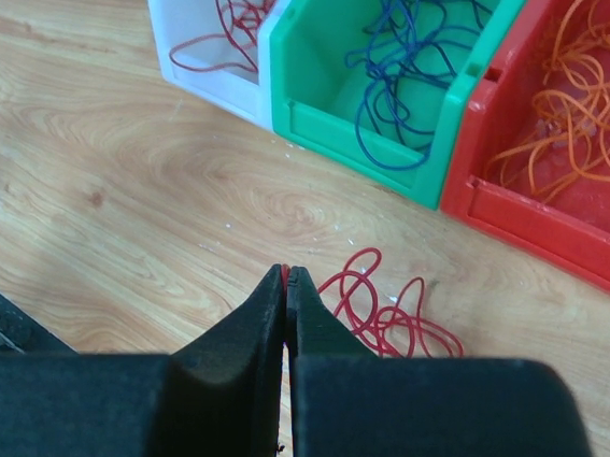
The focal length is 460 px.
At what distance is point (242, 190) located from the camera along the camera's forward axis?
34.0 cm

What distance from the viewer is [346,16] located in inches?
11.44

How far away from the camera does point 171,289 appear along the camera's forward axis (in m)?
0.344

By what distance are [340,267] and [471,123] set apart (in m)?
0.124

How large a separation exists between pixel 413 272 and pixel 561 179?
94mm

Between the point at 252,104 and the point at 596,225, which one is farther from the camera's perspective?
the point at 252,104

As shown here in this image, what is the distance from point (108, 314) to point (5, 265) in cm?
14.6

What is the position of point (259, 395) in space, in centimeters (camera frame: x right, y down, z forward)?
(-0.6, 2.3, 6.5)

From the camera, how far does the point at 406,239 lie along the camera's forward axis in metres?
0.281

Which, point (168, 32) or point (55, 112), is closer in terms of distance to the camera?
point (168, 32)

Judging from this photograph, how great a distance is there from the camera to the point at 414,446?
30 mm

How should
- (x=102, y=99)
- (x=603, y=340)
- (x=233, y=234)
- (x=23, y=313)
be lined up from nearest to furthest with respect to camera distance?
(x=603, y=340)
(x=233, y=234)
(x=23, y=313)
(x=102, y=99)

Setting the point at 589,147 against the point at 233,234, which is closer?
the point at 589,147

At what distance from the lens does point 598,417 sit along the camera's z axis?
0.220m

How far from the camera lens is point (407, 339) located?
0.266 meters

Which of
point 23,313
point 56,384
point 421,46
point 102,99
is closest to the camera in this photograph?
point 56,384

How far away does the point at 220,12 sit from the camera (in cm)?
36.0

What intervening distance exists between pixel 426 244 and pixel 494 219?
0.180 feet

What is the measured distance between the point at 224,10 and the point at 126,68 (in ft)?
0.421

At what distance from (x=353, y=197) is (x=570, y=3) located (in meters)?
0.156

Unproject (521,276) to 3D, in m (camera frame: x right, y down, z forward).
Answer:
(0.117, 0.026, 0.250)

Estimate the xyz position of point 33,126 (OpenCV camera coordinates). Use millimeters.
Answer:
(-277, -105, 470)

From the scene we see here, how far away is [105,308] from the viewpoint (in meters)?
0.366
